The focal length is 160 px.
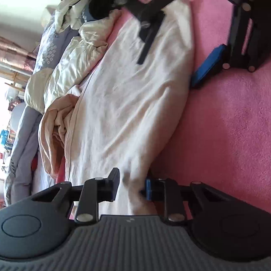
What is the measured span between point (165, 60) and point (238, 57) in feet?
0.311

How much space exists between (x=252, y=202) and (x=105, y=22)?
1.878 feet

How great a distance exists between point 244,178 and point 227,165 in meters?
0.017

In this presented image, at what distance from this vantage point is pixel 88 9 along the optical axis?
395 mm

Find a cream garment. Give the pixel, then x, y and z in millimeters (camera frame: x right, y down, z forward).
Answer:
[126,108], at (-11, -34, 197)

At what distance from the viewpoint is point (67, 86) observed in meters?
0.479

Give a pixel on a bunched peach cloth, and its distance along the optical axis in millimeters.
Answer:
(54, 133), 330 millimeters

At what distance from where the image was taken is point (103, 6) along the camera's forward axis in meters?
0.414

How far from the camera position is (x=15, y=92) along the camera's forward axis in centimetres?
173.1

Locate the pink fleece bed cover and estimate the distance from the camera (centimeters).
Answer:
[235,133], 10.0 centimeters

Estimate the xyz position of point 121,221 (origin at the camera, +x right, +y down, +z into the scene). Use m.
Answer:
(-0.006, 0.036, 0.059)

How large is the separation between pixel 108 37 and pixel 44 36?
3.139 ft

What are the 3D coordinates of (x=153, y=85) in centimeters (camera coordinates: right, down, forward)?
(2.0, -5.8, 17.2)

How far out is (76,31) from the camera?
0.803m

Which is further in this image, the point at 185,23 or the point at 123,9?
the point at 123,9

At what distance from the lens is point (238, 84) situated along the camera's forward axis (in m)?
0.104

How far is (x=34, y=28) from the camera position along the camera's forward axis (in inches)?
59.28

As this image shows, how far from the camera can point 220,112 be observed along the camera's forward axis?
4.45 inches

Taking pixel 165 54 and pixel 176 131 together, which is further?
pixel 165 54

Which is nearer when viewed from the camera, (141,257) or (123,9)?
(141,257)
